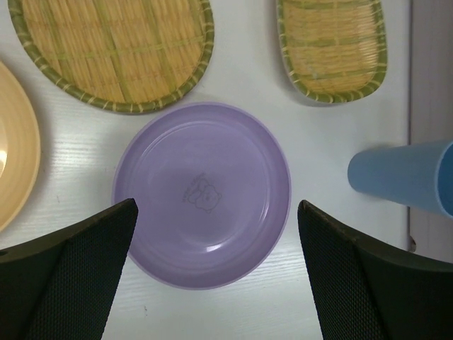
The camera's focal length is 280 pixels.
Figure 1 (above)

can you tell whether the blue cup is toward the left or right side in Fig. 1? Right
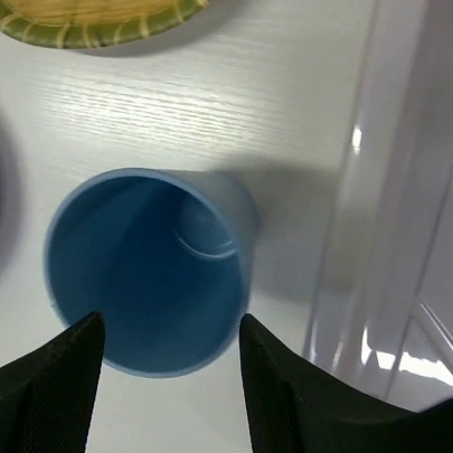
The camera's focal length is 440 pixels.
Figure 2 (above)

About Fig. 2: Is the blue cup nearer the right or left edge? Left
